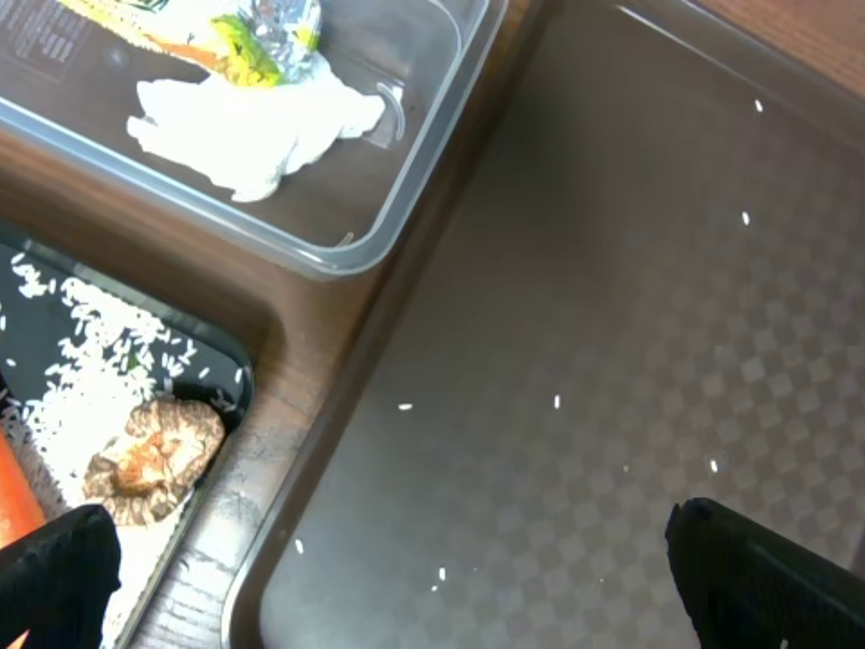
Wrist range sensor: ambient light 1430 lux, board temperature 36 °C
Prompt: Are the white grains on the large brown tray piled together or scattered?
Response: They are scattered across the tray.

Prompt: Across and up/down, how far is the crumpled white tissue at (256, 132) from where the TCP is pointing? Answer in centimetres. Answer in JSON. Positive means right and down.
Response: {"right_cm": -6.1, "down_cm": -3.5}

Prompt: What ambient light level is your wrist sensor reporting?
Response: 1430 lux

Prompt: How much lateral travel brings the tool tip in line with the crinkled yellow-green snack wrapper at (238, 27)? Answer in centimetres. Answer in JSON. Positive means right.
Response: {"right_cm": -5.6}

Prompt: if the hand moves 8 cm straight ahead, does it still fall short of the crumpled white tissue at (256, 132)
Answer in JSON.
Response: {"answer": true}

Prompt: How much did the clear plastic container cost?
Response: I can't tell its price from the photo.

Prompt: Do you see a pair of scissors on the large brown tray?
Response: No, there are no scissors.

